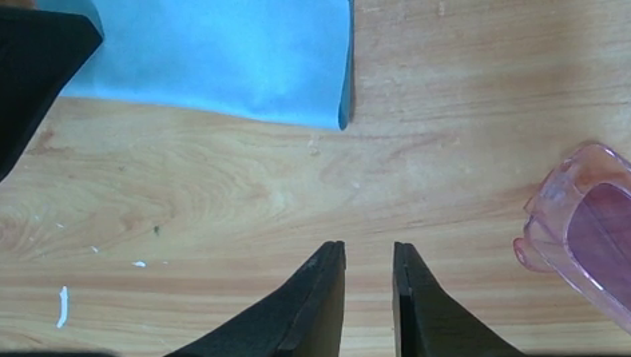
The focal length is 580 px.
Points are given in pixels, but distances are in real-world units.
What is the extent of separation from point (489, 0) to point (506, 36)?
0.041 ft

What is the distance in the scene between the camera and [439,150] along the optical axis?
20.4cm

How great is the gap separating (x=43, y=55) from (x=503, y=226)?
0.176 metres

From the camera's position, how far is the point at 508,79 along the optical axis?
183mm

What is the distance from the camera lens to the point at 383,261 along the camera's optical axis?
23.4 centimetres

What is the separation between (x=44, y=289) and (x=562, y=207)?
279mm

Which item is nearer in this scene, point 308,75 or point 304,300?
point 304,300

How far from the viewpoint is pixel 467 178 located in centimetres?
20.3

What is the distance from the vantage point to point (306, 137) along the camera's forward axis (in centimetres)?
22.4

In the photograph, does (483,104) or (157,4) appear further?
(157,4)

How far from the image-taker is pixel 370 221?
228 mm

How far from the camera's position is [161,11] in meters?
0.225

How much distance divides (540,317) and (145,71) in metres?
0.184

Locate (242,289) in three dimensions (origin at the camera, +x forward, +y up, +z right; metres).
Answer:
(0.272, -0.051, -0.032)

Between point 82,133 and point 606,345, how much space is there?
23.9 centimetres

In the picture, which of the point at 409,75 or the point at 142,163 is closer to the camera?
the point at 409,75

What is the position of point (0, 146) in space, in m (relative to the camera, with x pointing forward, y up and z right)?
(0.205, 0.011, -0.103)

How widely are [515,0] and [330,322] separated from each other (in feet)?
0.389

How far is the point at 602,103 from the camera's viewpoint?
17.4 centimetres

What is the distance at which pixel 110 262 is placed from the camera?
0.987 ft

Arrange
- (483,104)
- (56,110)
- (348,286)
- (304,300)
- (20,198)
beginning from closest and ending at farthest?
(304,300) < (483,104) < (348,286) < (56,110) < (20,198)

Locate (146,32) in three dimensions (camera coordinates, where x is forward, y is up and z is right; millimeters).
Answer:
(232, 56, -64)

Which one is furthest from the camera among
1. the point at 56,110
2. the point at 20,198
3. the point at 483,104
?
the point at 20,198
